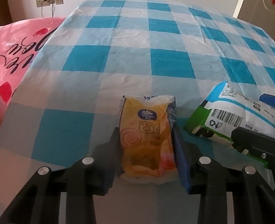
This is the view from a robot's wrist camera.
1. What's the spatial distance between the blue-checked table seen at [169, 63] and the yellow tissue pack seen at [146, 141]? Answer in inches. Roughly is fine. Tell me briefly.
Around 5 inches, point to point.
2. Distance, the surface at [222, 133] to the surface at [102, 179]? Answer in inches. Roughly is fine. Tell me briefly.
4 inches
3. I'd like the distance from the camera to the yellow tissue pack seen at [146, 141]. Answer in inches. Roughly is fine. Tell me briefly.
Depth: 4 inches.
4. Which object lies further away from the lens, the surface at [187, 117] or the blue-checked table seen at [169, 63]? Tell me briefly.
The farther one is the blue-checked table seen at [169, 63].
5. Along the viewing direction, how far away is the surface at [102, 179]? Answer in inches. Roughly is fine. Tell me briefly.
Looks like 3 inches.
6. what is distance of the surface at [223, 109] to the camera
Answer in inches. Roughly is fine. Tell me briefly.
The depth is 5 inches.
